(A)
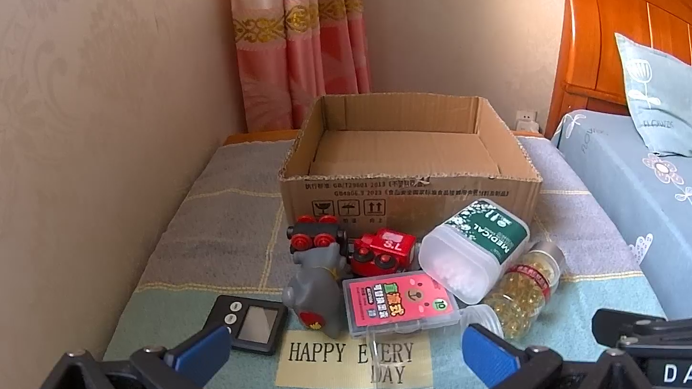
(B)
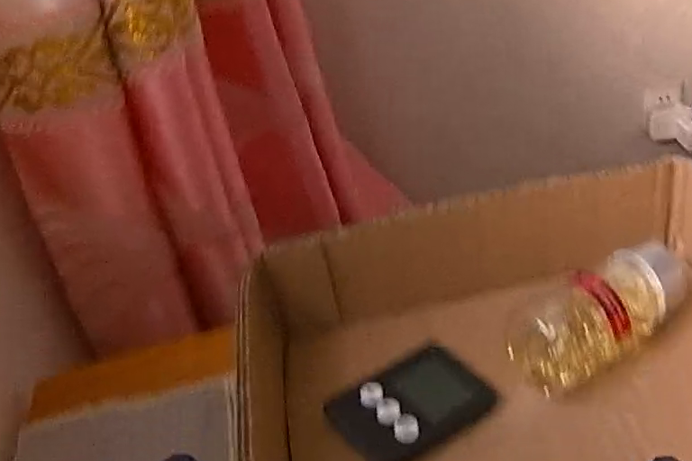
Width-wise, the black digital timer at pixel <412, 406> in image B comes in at 7 cm.
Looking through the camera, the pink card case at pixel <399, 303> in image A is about 28 cm away.
